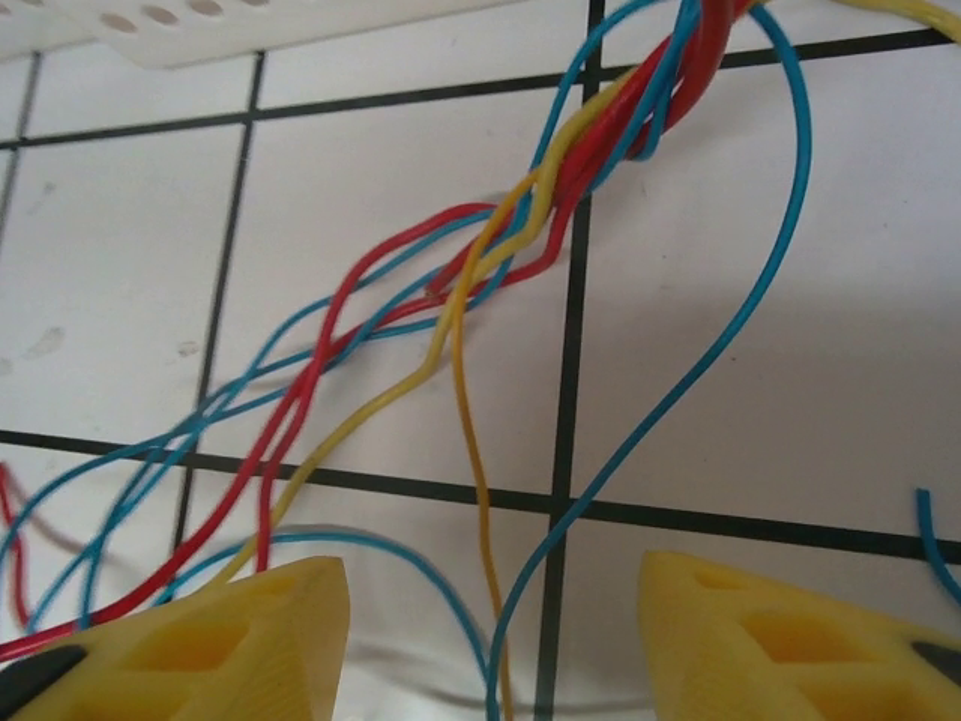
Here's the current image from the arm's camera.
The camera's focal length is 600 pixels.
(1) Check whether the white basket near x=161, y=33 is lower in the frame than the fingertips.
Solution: no
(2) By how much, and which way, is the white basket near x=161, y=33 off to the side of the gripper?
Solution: left: 0.092 m
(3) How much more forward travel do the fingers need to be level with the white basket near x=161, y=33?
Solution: about 0.121 m
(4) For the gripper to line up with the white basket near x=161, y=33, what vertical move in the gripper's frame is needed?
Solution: up: 0.082 m
